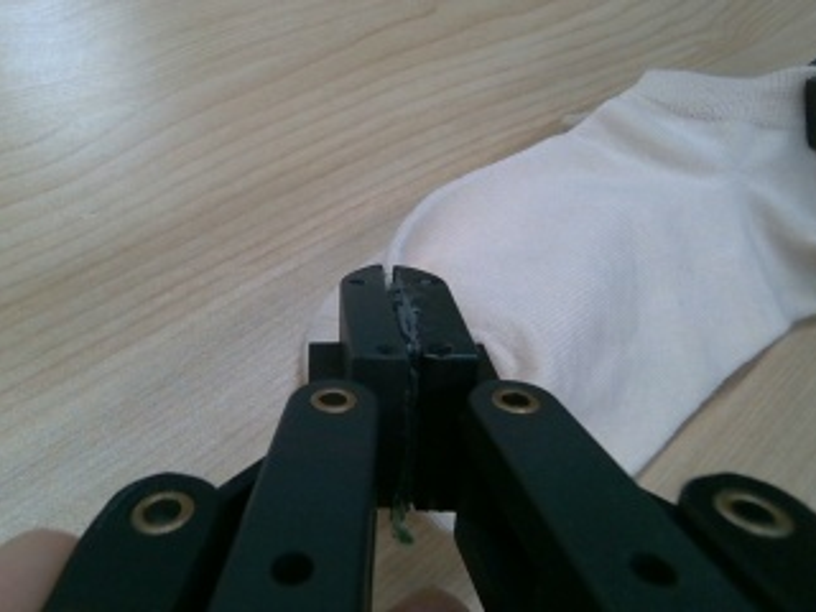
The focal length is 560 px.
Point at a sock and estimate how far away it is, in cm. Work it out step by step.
Location: (636, 248)
Edge pixels: (574, 131), (753, 353)
Size in the image = sqrt((753 - 574)**2 + (353 - 131)**2) = 285 px
Actual size ~ 8.4 cm
Distance from the camera = focal length * actual size / size in the image = 560 * 8.4 / 285 = 16.5 cm
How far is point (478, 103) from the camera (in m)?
0.205
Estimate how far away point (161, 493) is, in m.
0.062
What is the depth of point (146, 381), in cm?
12.9
